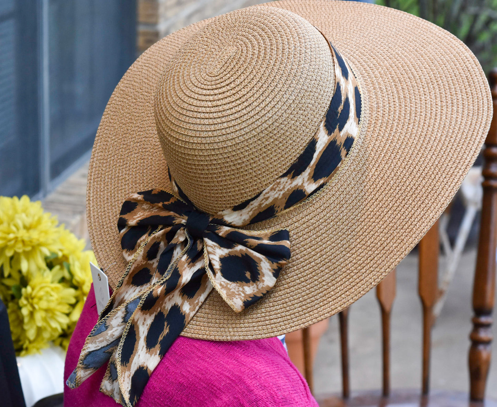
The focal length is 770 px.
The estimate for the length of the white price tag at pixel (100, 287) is 5 centimetres.
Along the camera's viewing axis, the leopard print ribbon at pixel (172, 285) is 70 centimetres out.
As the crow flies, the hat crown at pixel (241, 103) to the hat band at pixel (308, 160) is 8 centimetres.
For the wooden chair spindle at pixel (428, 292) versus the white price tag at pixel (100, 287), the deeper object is the wooden chair spindle.
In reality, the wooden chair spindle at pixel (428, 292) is 2 centimetres wide.
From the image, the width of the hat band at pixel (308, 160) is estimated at 3 centimetres.
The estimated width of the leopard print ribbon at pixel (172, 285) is 14 centimetres.
